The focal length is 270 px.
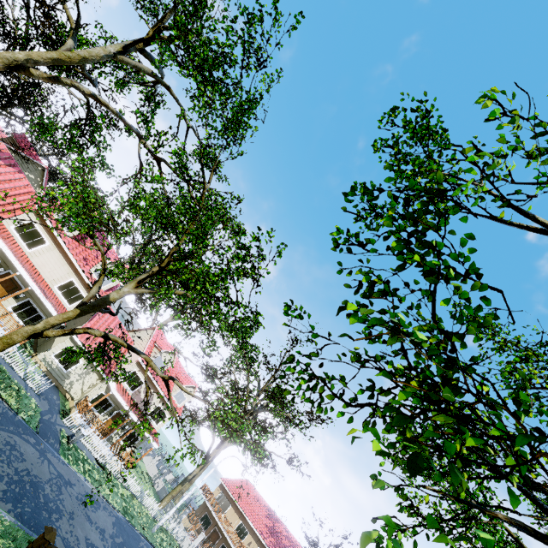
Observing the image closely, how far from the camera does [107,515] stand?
17.8m

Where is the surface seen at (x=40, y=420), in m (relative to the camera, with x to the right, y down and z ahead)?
(-14.58, 9.18, 17.12)

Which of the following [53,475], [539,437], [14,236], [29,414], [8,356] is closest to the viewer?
[539,437]

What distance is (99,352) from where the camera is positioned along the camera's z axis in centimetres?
1064

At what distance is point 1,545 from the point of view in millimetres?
8984

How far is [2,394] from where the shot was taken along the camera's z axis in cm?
1484

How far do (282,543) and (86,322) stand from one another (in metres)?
37.3

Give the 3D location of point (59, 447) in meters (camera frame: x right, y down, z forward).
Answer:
(-13.60, 11.00, 17.38)

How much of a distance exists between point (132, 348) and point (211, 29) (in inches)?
761

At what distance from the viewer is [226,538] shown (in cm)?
3622

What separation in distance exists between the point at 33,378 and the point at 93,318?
21.0 feet

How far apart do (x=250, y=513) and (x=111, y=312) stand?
42192mm

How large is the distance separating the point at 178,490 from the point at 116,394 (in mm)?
15040

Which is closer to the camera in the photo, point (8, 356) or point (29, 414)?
point (29, 414)

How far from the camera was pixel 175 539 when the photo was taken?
2753 centimetres

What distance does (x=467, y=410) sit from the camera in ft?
19.3

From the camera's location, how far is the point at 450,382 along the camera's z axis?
2.77 meters

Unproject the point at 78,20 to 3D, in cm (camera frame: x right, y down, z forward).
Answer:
(-1448, -1879, 2028)

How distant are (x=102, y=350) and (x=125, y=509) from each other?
1871cm

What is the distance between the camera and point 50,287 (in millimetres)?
21172

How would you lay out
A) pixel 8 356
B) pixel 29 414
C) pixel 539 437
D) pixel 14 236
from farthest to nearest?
pixel 14 236
pixel 8 356
pixel 29 414
pixel 539 437

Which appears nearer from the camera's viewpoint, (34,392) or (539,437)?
(539,437)

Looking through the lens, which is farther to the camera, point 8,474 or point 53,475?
point 53,475
